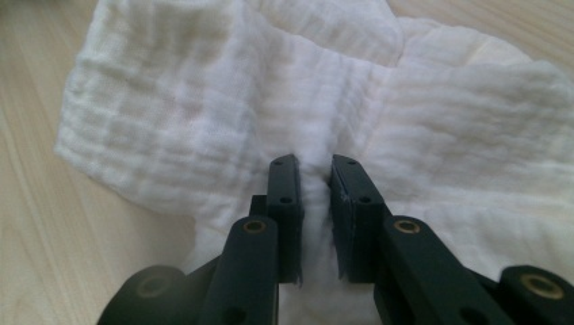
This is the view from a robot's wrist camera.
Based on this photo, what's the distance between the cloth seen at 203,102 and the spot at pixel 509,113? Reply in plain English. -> From the cloth seen at 203,102 to the spot at pixel 509,113 it is 110mm.
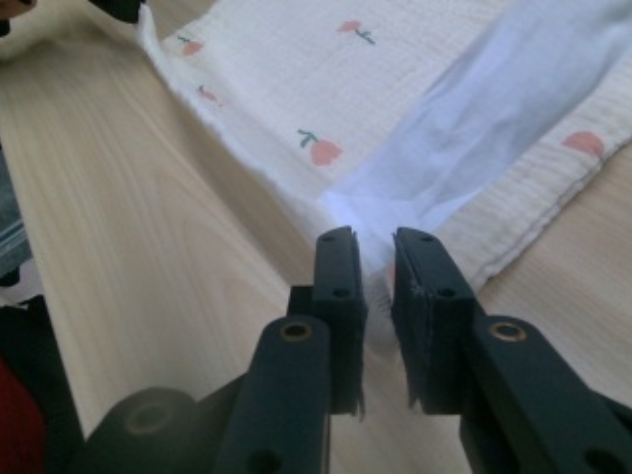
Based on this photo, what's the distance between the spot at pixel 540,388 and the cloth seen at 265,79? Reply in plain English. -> From the spot at pixel 540,388 to the cloth seen at 265,79 it is 228mm.
